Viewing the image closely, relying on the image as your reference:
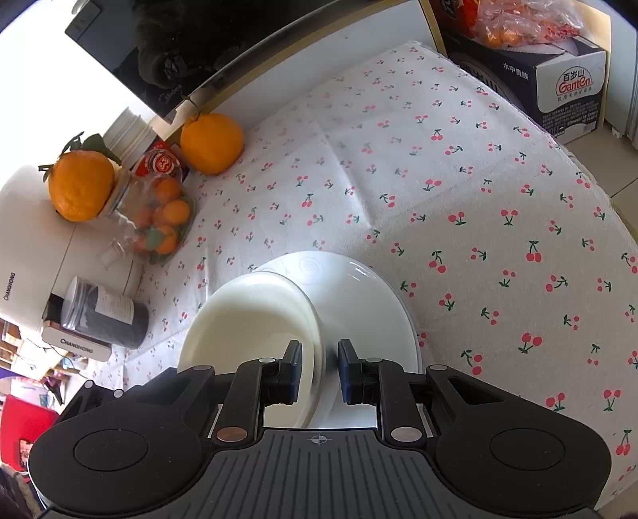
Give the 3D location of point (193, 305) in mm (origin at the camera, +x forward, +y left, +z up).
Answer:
(325, 148, -35)

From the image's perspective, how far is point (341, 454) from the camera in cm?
5.2

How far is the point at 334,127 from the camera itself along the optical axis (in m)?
0.34

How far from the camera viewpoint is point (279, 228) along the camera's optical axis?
308mm

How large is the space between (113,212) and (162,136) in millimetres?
179

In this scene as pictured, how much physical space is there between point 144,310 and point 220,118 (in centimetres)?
29.6

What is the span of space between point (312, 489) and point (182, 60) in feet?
1.51

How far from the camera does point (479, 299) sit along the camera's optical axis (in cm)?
18.5

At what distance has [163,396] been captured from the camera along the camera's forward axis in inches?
2.74

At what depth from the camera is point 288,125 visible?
1.275ft

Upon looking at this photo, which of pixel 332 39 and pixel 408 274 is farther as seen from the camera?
pixel 332 39

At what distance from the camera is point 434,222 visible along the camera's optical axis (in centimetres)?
22.5

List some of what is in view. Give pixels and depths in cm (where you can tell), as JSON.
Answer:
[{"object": "bowl", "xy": [247, 319], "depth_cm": 16.9}, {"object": "plate", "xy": [367, 311]}, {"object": "dark jar", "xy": [104, 315], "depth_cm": 30.8}]

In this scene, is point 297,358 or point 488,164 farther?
point 488,164

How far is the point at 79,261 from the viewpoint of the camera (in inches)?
12.49

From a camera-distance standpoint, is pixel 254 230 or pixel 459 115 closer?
pixel 459 115

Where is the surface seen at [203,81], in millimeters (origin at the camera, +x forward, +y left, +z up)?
(332, 165, 274)

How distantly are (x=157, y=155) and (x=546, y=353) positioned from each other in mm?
529
